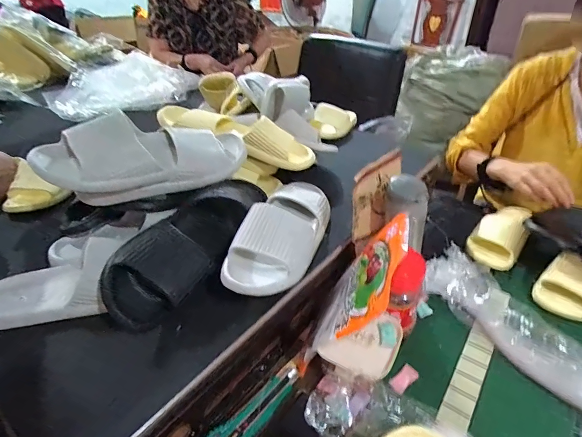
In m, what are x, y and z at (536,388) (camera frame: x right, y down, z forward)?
(0.355, 0.245, 0.517)

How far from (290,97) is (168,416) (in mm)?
685

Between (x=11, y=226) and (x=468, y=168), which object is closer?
(x=11, y=226)

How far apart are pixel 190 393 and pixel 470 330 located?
1.483 feet

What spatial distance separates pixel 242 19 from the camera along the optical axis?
64.89 inches

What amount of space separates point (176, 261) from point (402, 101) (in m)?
1.901

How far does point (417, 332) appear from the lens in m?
0.598

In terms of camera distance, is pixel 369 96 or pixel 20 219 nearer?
pixel 20 219

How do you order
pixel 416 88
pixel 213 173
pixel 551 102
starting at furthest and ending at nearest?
pixel 416 88
pixel 551 102
pixel 213 173

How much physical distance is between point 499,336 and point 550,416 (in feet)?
0.378

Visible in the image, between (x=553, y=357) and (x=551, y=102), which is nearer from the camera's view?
(x=553, y=357)

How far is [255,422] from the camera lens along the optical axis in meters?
0.479

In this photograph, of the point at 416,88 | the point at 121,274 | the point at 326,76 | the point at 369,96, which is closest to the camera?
the point at 121,274

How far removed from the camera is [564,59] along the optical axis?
794 millimetres

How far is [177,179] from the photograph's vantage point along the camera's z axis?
0.610 metres

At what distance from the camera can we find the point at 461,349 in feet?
1.890

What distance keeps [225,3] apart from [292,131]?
3.509 feet

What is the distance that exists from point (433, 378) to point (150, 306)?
0.421 meters

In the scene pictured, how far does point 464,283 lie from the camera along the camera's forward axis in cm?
63.5

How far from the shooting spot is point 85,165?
0.582 metres

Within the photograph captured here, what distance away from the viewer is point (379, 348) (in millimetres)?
516

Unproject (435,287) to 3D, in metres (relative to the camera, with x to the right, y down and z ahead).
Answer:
(0.264, 0.126, 0.658)

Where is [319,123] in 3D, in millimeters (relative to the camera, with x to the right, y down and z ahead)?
(81, -268, 1025)
